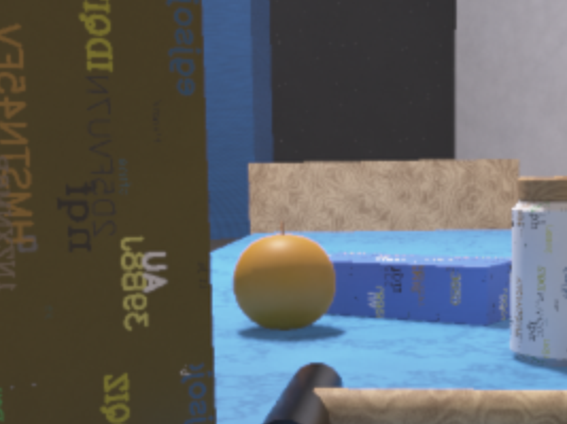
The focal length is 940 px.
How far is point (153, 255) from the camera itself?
29.5 cm

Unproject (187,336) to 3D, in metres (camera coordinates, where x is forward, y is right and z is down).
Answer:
(0.301, -0.031, 0.040)

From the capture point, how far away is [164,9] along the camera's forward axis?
29.6 centimetres

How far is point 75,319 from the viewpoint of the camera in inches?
11.18

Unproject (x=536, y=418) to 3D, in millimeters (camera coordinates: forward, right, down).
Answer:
(374, 103, 85)

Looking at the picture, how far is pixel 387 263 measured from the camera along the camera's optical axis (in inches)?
30.17

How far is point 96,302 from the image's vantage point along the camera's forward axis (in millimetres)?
287

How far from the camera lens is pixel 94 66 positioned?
28.6 centimetres

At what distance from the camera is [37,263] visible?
10.97 inches

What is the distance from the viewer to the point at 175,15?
0.297m

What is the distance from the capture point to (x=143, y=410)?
29.4cm
